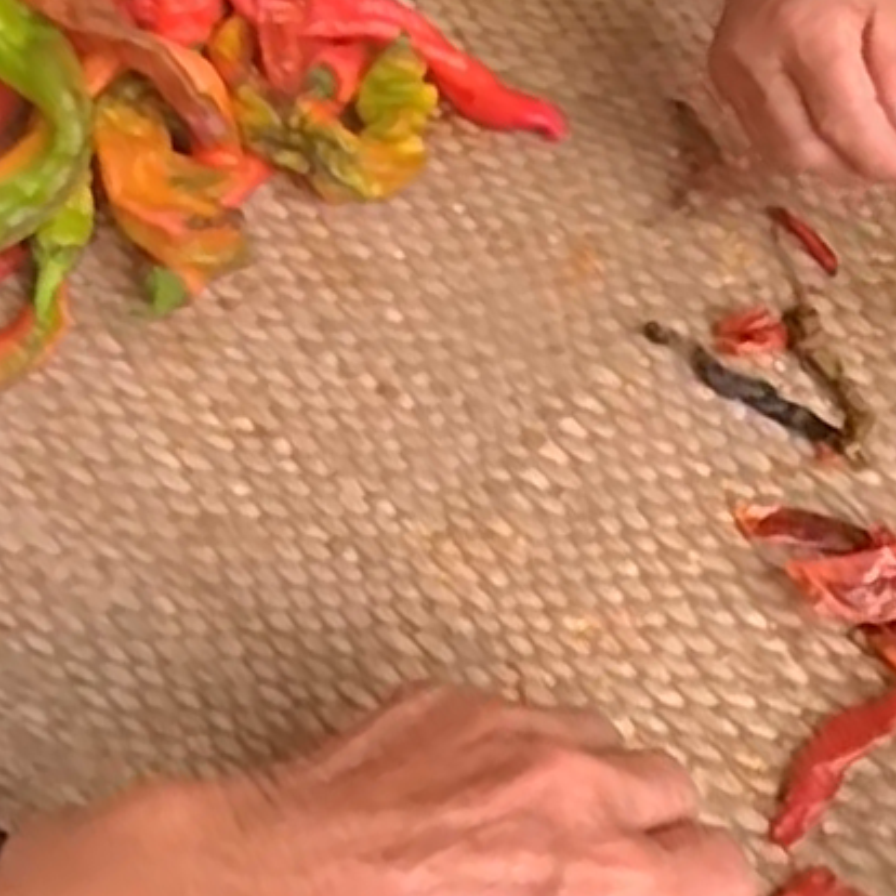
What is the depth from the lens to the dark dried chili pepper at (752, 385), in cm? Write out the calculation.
Edge pixels: (640, 331), (846, 445)
Real span across the line of sight ≈ 8.3 cm
Apparent span = √((846 − 640)² + (445 − 331)²) = 235 px
Focal length ≈ 1330 px
Distance from the camera = focal length × real span ÷ apparent span = 1330 × 8.3 ÷ 235 = 47.0 cm
